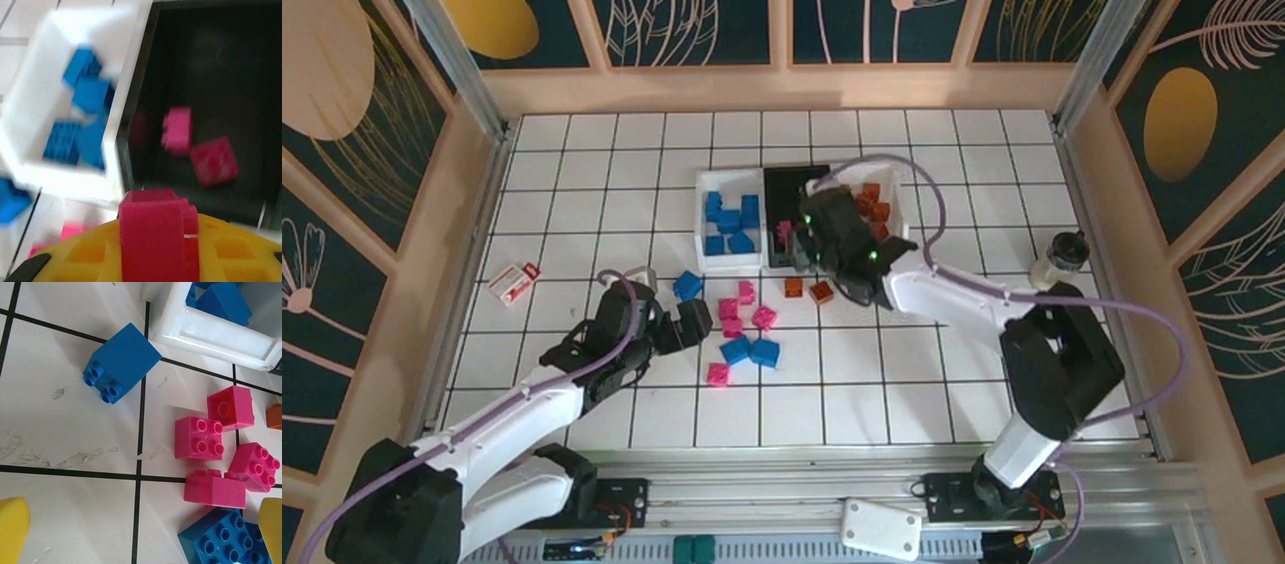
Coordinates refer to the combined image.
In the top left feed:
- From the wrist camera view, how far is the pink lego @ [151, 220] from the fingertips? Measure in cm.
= 3.5
